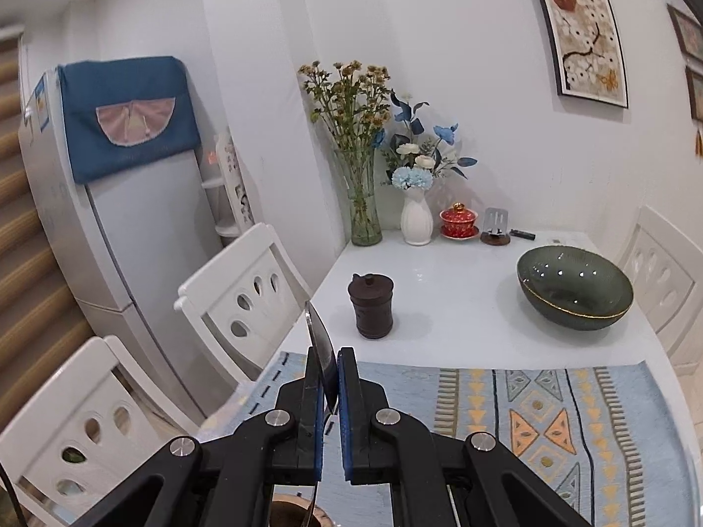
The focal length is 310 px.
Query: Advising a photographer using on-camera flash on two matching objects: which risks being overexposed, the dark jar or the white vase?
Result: the dark jar
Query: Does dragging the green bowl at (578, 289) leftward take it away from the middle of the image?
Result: no
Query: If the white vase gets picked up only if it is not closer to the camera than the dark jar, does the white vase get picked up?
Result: yes
